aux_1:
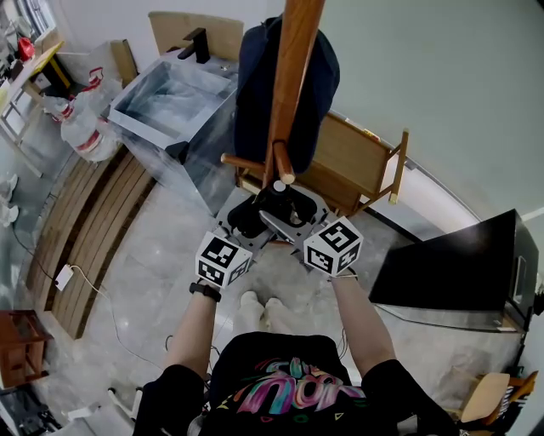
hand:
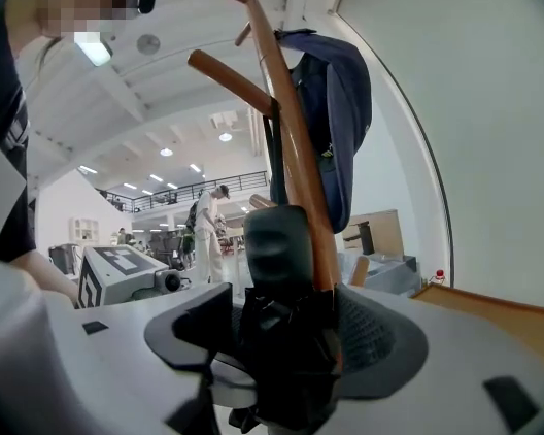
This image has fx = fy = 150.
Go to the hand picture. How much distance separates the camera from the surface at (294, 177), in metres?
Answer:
0.119
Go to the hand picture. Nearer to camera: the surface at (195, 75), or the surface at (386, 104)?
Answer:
surface at (386, 104)
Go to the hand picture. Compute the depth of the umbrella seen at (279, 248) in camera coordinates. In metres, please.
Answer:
0.088
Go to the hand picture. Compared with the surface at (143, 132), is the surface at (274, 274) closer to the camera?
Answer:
Yes.
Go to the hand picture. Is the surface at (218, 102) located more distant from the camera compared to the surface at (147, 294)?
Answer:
Yes.
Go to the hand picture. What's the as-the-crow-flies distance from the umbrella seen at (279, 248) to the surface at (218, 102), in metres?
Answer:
2.245
